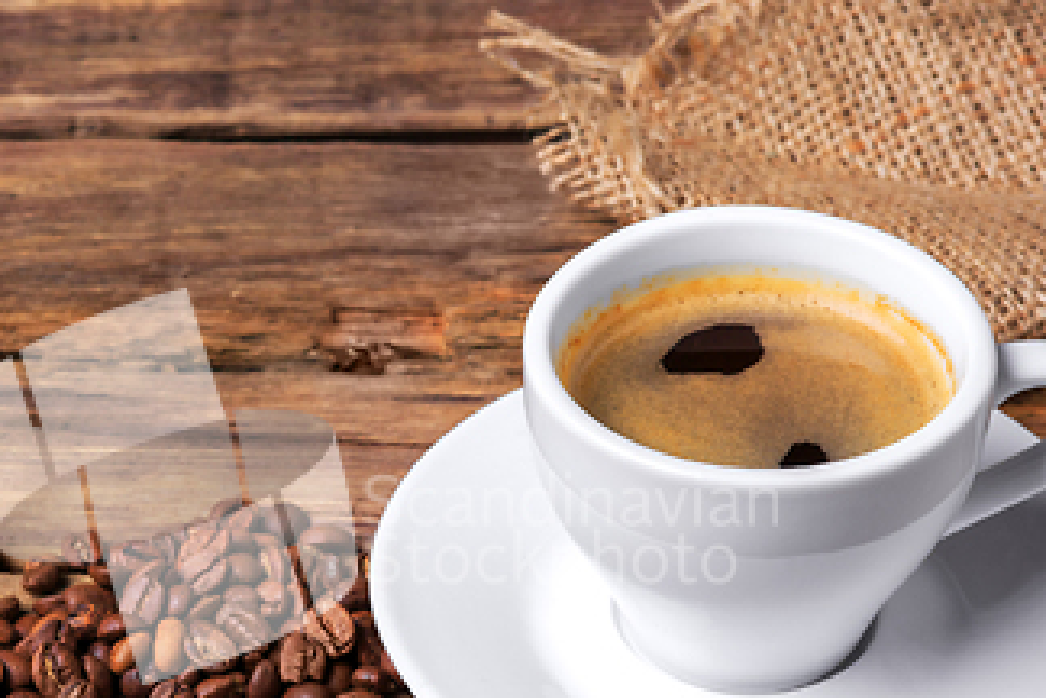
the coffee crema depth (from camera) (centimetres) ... 43
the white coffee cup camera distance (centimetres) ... 38
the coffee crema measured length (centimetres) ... 7
